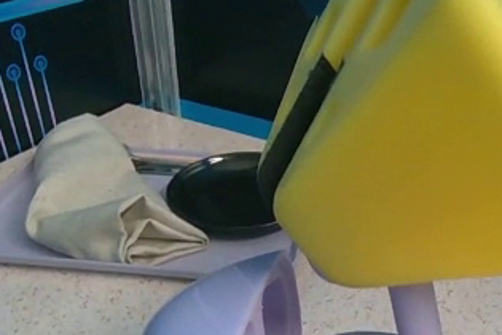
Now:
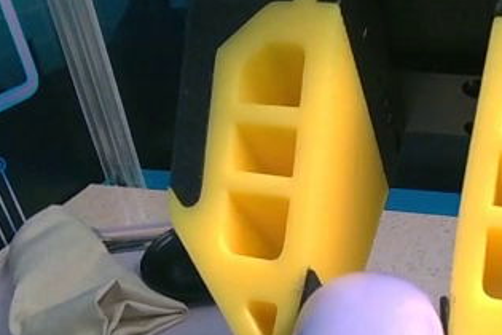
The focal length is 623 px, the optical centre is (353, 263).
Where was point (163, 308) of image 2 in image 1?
[184, 234]
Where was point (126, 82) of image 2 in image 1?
[181, 5]
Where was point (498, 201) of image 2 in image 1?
moved
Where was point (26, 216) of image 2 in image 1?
[58, 120]
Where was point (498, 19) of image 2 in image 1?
moved
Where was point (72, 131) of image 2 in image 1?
[118, 45]
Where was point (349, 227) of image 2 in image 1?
moved
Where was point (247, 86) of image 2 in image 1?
moved
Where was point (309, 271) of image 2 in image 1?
moved
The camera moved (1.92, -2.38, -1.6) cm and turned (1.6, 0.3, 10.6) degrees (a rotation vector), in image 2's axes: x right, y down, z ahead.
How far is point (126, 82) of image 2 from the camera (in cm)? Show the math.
Same point in image 1: (181, 5)
Lens distortion: small
Without the rotation = (181, 5) rotated by (-1.6, -0.3, -10.6) degrees = (137, 60)
Parallax in y = 60 - 82 = -22 px
Pixels from centre = 60 - 263 = -203 px
Depth = (focal length * move down - pixels from centre * move ahead) / parallax = (623 * (-2.38) - (-203) * (-1.6)) / (-22) = (-1482.74 - 324.8) / (-22) = -1807.54 / (-22) = 82.2 cm
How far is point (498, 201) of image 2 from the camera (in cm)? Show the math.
Same point in image 1: it moved, so can't triangulate
Estimated depth: about 9.2 cm
